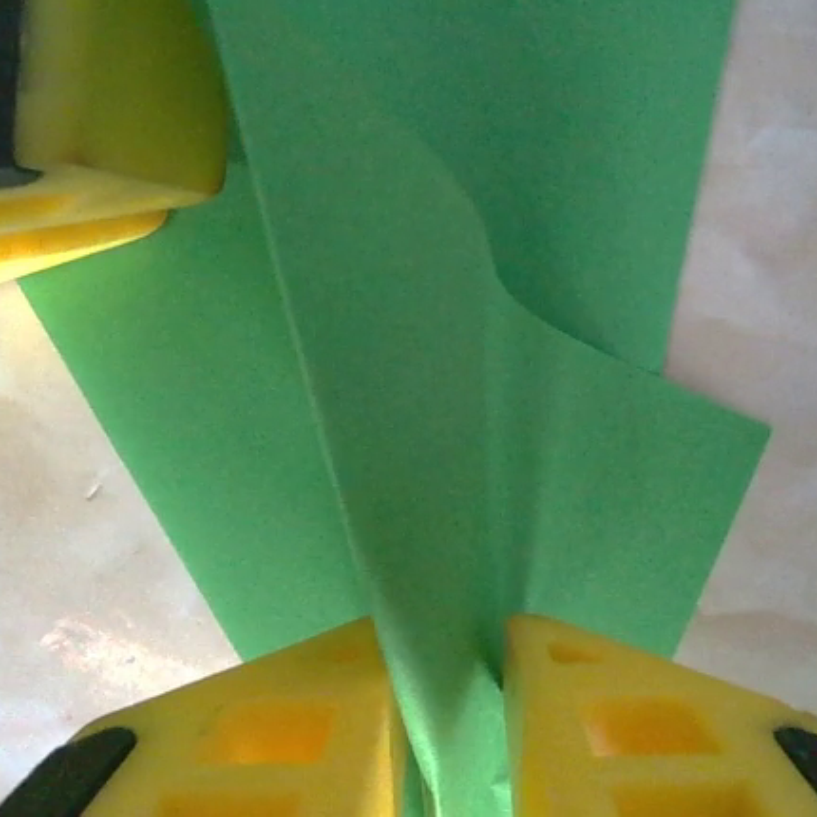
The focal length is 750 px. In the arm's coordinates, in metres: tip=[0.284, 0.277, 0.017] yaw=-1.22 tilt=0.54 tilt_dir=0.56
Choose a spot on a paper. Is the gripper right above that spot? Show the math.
Paper: at (475, 247)
Spot straight below the gripper: (459, 651)
Offset right in the image ≈ 0.001 m
Offset up in the image ≈ 0.053 m
Image right, in the arm's axes = (cos(yaw), sin(yaw)) = (cos(-1.22), sin(-1.22)) = (0.344, -0.939)
Image up, in the arm's axes = (-sin(yaw), cos(yaw)) = (0.939, 0.344)
Move = offset right × image right + offset up × image up = 0.001 × (0.344, -0.939) + 0.053 × (0.939, 0.344) = (0.050, 0.017) m
Target = tip + move = (0.284, 0.277) + (0.050, 0.017) = (0.334, 0.294) m
Distance to move = √(0.050² + 0.017²) = 0.053 m
Lined up (within 0.02 m)? 0.053 ≥ 0.02, so no
